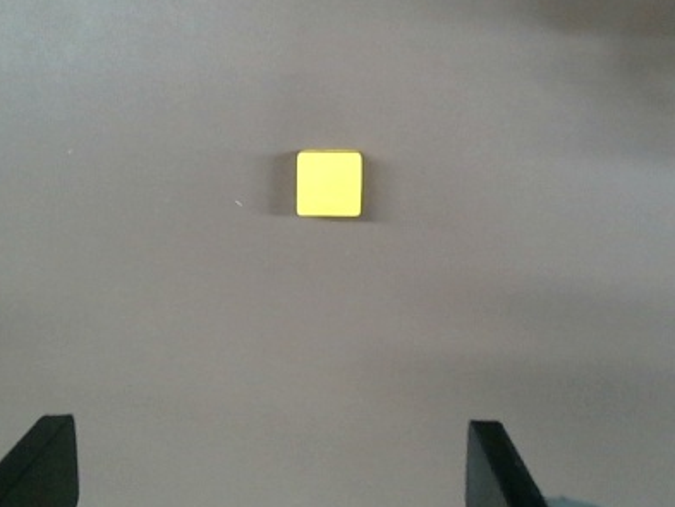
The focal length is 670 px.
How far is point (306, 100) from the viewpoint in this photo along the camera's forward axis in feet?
1.80

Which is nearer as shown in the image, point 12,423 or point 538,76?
point 538,76

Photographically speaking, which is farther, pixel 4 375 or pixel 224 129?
pixel 4 375

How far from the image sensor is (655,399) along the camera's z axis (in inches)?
23.89

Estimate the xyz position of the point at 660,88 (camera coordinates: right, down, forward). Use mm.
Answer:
(271, -139, 550)

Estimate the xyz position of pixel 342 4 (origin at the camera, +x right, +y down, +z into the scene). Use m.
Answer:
(0.004, -0.206, 0.533)

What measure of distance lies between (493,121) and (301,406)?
30.0 cm

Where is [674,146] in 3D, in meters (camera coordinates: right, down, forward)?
(0.285, -0.091, 0.560)

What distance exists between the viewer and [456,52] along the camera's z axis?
0.54 meters

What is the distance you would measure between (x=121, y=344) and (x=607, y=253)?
43.1cm

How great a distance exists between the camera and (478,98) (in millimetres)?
550

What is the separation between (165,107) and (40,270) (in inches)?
7.15

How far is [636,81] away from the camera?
0.55 metres

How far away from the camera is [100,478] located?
2.025 feet

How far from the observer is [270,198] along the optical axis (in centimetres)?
56.6

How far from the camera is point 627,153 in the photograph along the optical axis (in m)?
0.56

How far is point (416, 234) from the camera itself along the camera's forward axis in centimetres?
57.4

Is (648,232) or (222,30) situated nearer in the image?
(222,30)

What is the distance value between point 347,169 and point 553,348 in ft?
0.82

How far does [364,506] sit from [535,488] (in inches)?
21.04

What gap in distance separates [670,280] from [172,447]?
46.4cm
